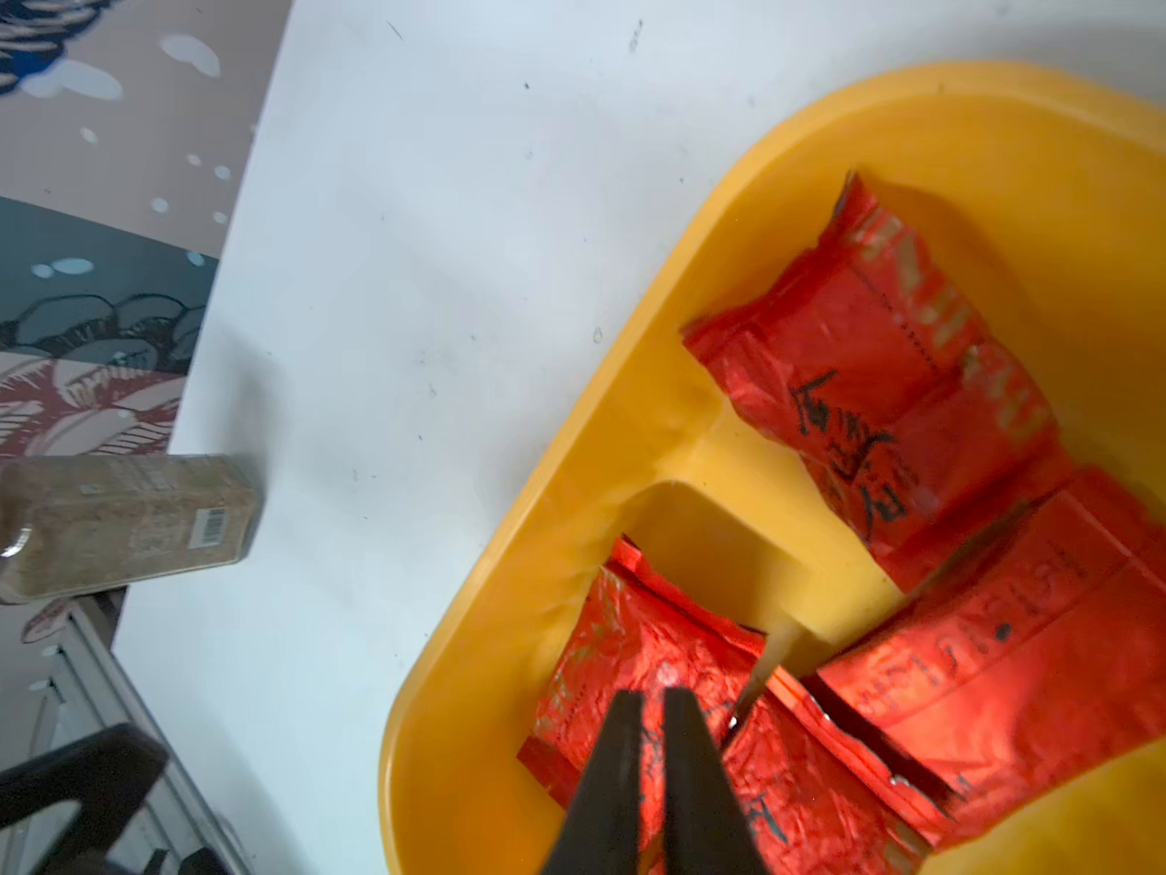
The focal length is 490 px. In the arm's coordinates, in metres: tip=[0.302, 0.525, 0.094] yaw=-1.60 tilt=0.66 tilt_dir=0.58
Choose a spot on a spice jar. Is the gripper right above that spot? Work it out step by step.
Spice jar: at (79, 523)
Going straight down, the gripper lands at: (724, 627)
Gap right in the picture ≈ -0.275 m
Gap up in the picture ≈ 0.020 m
Picture right, in the arm's axes = (cos(yaw), sin(yaw)) = (cos(-1.60), sin(-1.60)) = (-0.029, -1.000)
Picture up, in the arm's axes = (-sin(yaw), cos(yaw)) = (1.000, -0.029)
Move = gap right × picture right + gap up × picture up = -0.275 × (-0.029, -1.000) + 0.020 × (1.000, -0.029) = (0.028, 0.274) m
Goal = tip + move = (0.302, 0.525) + (0.028, 0.274) = (0.330, 0.799) m
Distance to move = √(0.028² + 0.274²) = 0.275 m
Lined up (within 0.02 m)? 0.275 ≥ 0.02, so no
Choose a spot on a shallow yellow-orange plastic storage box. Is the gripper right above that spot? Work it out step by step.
Shallow yellow-orange plastic storage box: at (1143, 250)
Going straight down, the gripper lands at: (724, 627)
Gap right in the picture ≈ 0.091 m
Gap up in the picture ≈ 0.085 m
Picture right, in the arm's axes = (cos(yaw), sin(yaw)) = (cos(-1.60), sin(-1.60)) = (-0.029, -1.000)
Picture up, in the arm's axes = (-sin(yaw), cos(yaw)) = (1.000, -0.029)
Move = gap right × picture right + gap up × picture up = 0.091 × (-0.029, -1.000) + 0.085 × (1.000, -0.029) = (0.082, -0.093) m
Goal = tip + move = (0.302, 0.525) + (0.082, -0.093) = (0.384, 0.432) m
Distance to move = √(0.082² + (-0.093)²) = 0.124 m
Lined up (within 0.02 m)? 0.124 ≥ 0.02, so no
